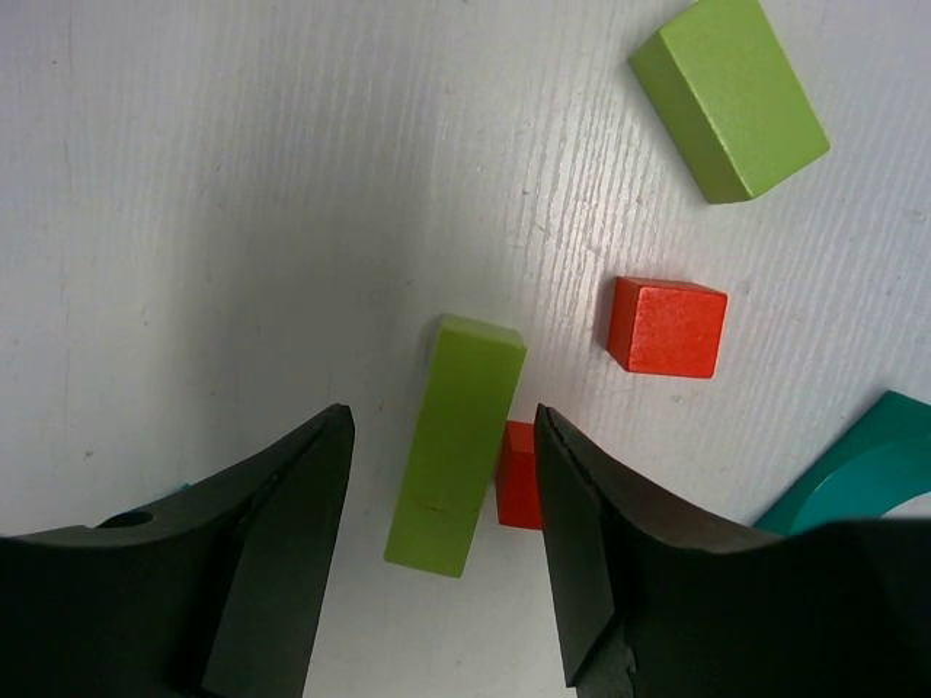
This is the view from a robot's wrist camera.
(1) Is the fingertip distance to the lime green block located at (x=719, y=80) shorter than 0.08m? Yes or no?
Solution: no
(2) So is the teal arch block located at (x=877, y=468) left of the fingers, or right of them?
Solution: right
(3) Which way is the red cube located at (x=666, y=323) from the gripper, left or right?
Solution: right
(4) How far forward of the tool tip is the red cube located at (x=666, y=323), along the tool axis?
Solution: 1.0in
